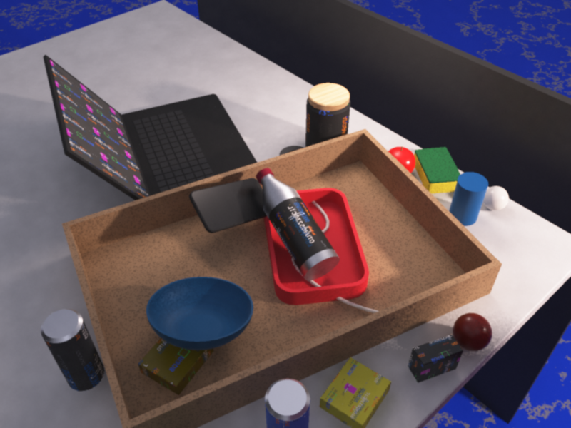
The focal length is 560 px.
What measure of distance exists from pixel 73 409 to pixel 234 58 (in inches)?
39.15

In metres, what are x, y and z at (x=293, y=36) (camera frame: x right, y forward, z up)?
(0.023, 1.563, 0.491)

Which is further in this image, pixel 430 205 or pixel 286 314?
pixel 430 205

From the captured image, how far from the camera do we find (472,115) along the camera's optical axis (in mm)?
1228

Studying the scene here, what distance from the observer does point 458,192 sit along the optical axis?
1.009 metres

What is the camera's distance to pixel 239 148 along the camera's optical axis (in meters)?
1.195

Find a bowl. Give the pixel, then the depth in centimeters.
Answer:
[200,312], 88.1 centimeters

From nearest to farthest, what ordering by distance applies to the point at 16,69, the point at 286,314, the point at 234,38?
the point at 286,314
the point at 16,69
the point at 234,38

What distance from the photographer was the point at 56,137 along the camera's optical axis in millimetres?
1247

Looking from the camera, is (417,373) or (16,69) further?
(16,69)

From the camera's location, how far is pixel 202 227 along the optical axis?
1041 mm

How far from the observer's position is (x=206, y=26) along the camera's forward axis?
1.624 meters

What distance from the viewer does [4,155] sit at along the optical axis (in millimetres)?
1203

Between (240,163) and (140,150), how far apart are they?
220 mm

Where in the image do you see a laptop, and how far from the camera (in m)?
(145, 138), 1.220 m

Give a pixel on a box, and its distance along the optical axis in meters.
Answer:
[173, 364], 0.810 meters

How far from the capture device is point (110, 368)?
2.476ft

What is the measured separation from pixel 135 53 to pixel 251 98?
0.387 metres

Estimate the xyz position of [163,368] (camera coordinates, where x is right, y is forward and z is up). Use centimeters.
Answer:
(-17.4, 80.6, -22.1)

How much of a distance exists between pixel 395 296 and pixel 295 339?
0.608 ft
